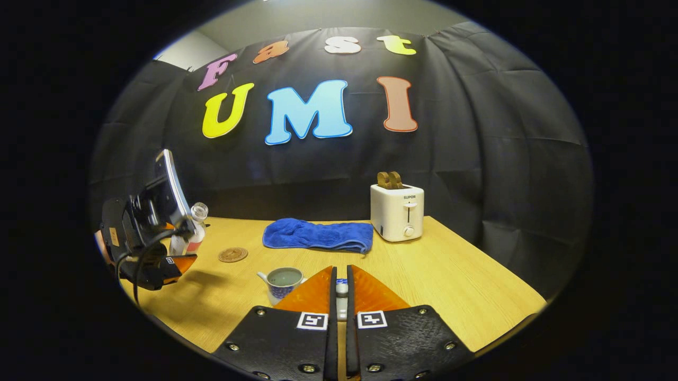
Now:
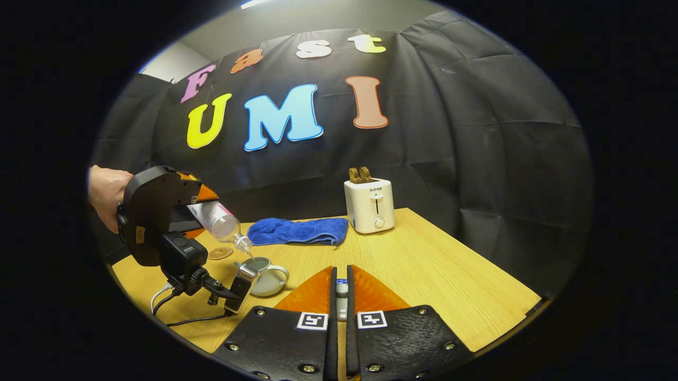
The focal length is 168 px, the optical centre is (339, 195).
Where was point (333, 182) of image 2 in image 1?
[358, 185]
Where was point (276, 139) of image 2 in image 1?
[301, 135]
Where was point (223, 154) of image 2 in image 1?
[241, 146]
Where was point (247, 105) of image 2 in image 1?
[270, 96]
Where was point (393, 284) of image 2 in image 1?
[430, 297]
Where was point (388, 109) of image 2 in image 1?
[418, 113]
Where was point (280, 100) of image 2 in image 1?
[307, 94]
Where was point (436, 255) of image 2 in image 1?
[466, 267]
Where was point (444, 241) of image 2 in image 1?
[471, 253]
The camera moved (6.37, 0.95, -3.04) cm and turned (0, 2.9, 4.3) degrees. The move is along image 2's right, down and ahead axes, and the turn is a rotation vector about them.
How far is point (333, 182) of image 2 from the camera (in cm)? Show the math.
In image 1: (358, 185)
Lens distortion: small
With the camera's turn undone = (358, 185) rotated by (0, -2.9, -4.3) degrees = (349, 184)
Parallax in x = 349 − 333 = 16 px
Pixels from centre = 349 − 339 = 10 px
Depth = (focal length × move right − pixels from centre × move ahead) / parallax = (168 × 6.37 − 10 × (-3.04)) / 16 = (1070.16 − (-30.4)) / 16 = 1100.56 / 16 = 68.8 cm
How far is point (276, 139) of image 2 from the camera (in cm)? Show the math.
In image 1: (301, 135)
Lens distortion: too large to triangulate
Depth ≈ 64.3 cm
